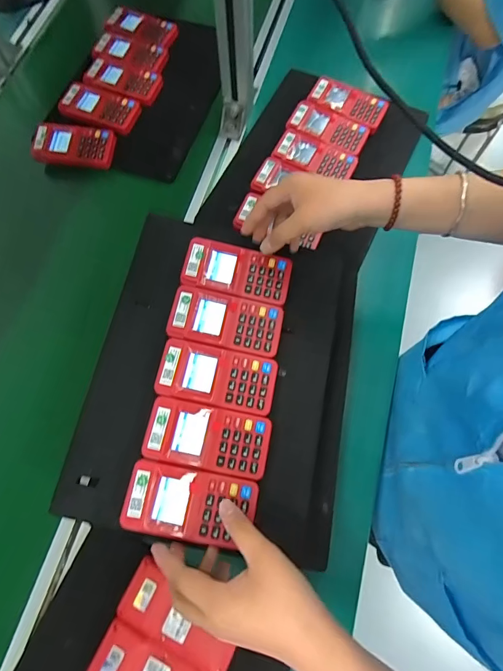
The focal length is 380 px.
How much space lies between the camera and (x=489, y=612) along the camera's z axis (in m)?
0.267

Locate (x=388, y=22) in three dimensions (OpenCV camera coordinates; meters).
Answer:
(0.267, -0.611, 0.740)

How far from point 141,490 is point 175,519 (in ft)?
0.136

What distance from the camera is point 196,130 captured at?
61.8 centimetres

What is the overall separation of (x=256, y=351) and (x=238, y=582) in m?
0.210

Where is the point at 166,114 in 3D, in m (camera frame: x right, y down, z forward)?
(-0.137, -0.357, 0.613)

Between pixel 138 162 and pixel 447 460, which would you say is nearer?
pixel 447 460

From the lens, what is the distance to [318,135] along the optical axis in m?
0.578

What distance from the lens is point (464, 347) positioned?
1.161ft

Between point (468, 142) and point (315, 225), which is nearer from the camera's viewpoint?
point (315, 225)

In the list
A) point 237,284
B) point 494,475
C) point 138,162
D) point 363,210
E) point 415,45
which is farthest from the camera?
point 415,45

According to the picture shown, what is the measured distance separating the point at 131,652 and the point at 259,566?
19.2 cm

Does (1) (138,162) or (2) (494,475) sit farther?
(1) (138,162)

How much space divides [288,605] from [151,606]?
0.587 ft

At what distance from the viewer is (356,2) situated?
719 mm

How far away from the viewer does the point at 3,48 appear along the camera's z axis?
644 mm

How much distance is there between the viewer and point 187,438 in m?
0.376

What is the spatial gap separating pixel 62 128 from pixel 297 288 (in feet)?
1.511

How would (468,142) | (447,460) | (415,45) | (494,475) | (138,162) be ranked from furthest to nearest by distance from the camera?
(468,142) > (415,45) > (138,162) > (447,460) > (494,475)

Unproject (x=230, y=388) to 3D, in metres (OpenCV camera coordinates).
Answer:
(-0.022, 0.055, 0.395)

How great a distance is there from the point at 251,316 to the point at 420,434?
21.2cm

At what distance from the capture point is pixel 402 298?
548 mm

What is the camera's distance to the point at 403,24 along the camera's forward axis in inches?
29.09
